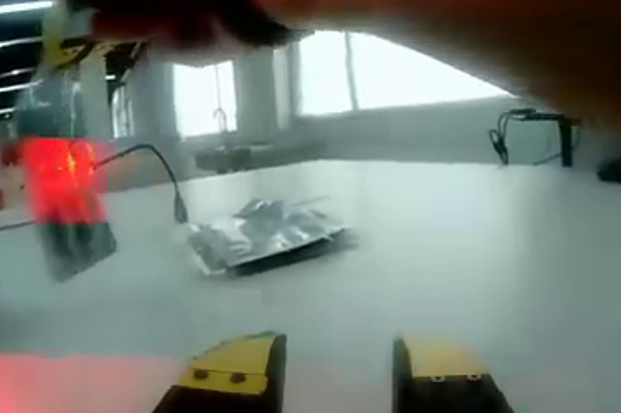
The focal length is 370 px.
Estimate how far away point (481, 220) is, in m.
0.387
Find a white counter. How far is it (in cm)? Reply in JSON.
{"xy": [542, 282], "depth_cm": 21.6}
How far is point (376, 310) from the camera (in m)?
0.223
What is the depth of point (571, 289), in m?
0.195
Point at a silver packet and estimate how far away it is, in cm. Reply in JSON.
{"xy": [267, 235], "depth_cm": 37.6}
